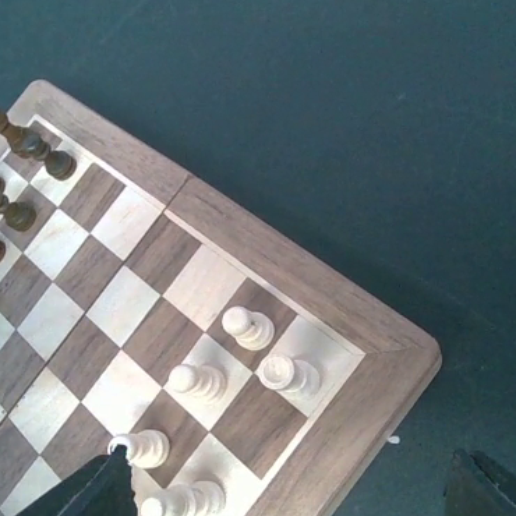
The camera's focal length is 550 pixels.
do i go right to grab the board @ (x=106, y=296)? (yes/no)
no

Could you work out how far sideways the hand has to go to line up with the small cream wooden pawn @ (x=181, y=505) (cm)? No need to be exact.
left 4

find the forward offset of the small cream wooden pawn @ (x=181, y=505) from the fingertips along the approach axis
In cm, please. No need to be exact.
7

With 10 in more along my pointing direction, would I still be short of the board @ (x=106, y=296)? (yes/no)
no

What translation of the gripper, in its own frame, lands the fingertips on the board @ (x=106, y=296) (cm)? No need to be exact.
left 9, down 4 and forward 16

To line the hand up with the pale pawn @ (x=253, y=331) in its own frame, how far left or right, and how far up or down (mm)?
left 13 and down 35

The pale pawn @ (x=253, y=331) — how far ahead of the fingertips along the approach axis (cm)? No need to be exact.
11

